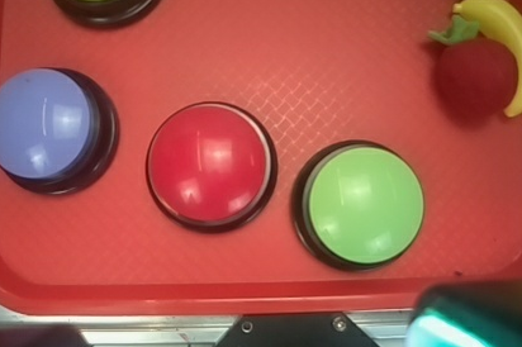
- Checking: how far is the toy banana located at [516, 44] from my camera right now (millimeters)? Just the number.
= 266
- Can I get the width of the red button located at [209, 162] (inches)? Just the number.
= 3.1
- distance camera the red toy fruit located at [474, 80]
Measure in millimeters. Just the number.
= 264
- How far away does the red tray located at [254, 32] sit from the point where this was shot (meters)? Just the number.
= 0.294
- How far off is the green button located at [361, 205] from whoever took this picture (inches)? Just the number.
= 10.0
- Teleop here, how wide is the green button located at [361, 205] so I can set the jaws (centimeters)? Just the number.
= 7.6
